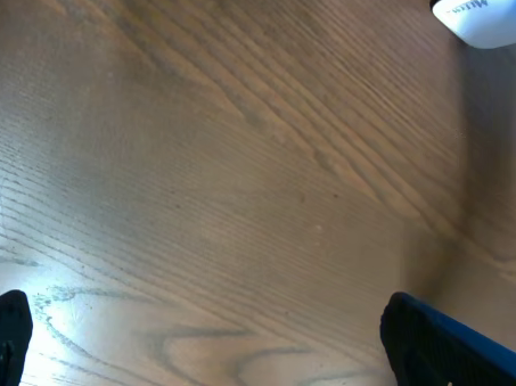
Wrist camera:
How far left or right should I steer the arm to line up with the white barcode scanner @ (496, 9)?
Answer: About 255 mm right, I think.
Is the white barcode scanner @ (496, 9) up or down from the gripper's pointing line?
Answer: Shift up.
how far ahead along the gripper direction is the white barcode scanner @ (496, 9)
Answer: 284 mm along the approach axis.
